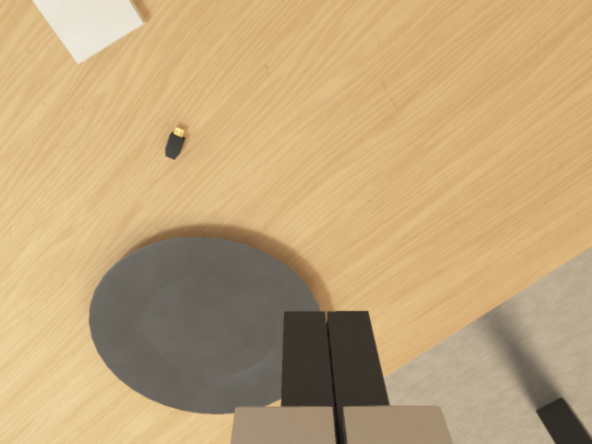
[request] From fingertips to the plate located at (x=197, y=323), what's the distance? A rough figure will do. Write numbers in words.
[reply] thirty-three centimetres
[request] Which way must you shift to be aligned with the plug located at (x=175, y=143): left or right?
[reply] left
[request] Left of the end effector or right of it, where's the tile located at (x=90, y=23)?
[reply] left
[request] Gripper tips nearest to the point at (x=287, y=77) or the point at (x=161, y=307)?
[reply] the point at (x=287, y=77)
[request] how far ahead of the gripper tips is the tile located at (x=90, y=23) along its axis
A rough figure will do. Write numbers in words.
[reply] twenty-three centimetres
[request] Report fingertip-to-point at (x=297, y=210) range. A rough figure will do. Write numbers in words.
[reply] twenty-five centimetres
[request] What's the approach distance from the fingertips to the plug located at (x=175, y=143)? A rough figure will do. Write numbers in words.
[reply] twenty-three centimetres
